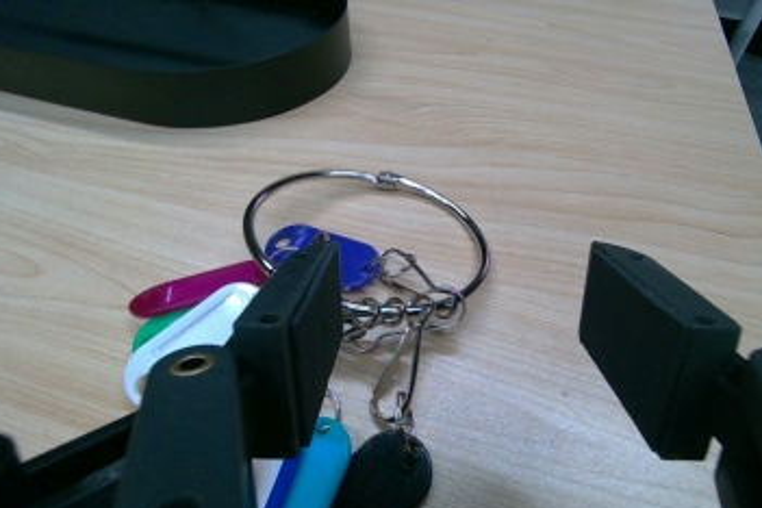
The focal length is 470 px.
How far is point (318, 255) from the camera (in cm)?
9.8
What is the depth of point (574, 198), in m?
0.208
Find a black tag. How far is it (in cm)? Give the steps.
Pixel: (385, 485)
Edge pixels: (350, 468), (422, 498)
Size in the image = √((422 − 350)² + (498 − 468)²) = 78 px
Actual size ≈ 2.0 cm
Depth = focal length × actual size / size in the image = 470 × 2.0 / 78 = 12.1 cm
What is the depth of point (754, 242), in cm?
19.3
